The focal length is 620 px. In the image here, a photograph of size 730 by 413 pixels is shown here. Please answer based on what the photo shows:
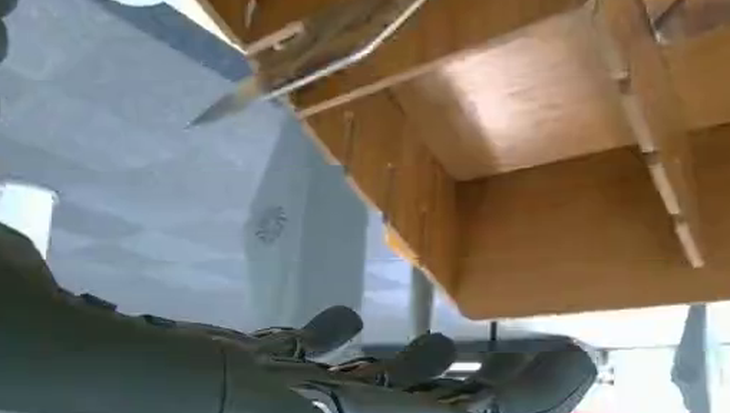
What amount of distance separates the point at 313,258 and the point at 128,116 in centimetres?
102.7

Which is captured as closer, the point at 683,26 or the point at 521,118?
the point at 683,26

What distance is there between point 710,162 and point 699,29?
0.05 meters

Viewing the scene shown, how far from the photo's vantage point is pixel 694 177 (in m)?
0.20

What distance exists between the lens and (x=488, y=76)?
0.22 m

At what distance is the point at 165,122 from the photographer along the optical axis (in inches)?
79.12

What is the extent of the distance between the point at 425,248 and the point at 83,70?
1775 mm

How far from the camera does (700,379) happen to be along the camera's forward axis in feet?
9.69

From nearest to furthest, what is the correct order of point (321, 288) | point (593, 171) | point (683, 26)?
1. point (683, 26)
2. point (593, 171)
3. point (321, 288)

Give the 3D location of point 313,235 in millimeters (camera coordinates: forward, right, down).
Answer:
(1283, -103, 61)

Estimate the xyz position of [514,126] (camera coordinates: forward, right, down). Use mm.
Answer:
(234, 57, -30)

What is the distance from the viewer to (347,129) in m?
0.22

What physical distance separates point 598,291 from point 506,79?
0.08 metres

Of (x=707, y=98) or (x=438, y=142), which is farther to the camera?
(x=438, y=142)

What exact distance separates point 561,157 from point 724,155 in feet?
0.19

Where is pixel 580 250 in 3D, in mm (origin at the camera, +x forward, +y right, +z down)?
(222, 79, 16)

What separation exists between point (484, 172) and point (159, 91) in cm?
173.7

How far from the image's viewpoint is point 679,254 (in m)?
0.20

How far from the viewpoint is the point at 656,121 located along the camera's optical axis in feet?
0.56

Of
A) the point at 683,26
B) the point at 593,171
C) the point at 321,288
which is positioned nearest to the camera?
the point at 683,26

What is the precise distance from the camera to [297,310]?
121.6cm

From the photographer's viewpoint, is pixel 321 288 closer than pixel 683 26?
No

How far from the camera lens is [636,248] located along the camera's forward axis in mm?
209
